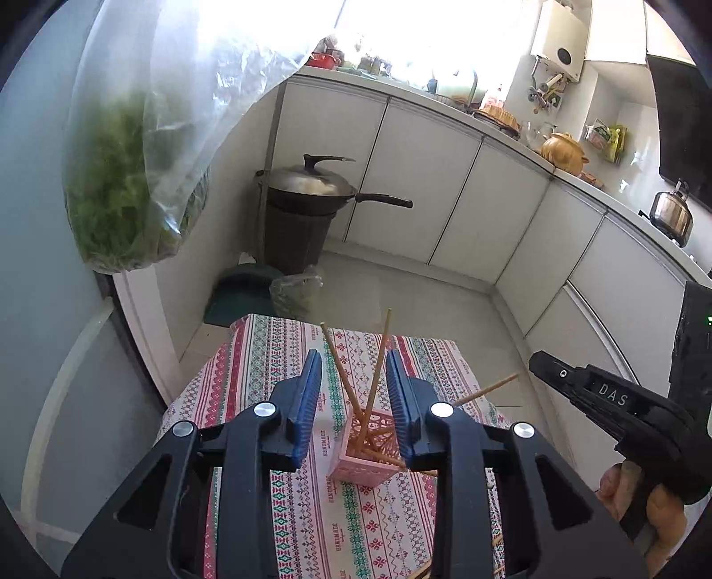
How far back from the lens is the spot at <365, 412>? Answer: around 0.303m
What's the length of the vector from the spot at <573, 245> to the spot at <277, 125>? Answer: around 1.107m
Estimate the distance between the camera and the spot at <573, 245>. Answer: around 0.815m
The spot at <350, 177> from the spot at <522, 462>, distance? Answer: around 1.093m
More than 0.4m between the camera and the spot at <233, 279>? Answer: yes
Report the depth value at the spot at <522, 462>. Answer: around 0.053m
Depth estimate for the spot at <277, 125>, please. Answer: around 0.604m
